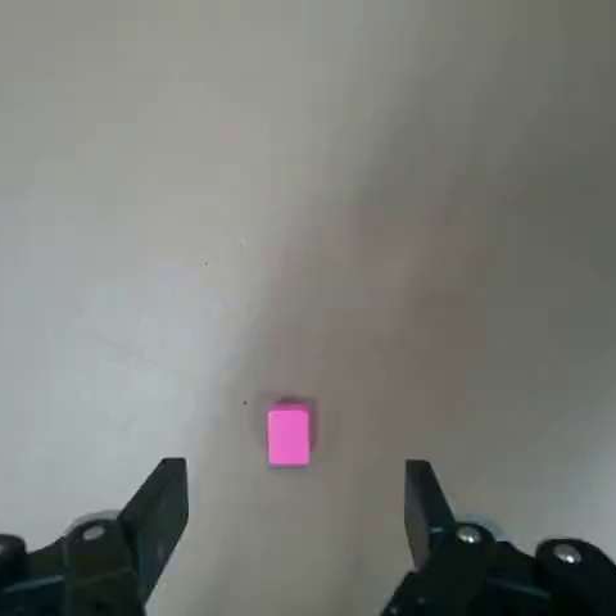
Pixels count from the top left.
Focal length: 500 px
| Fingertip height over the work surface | 14 centimeters |
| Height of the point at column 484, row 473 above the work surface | 0 centimeters |
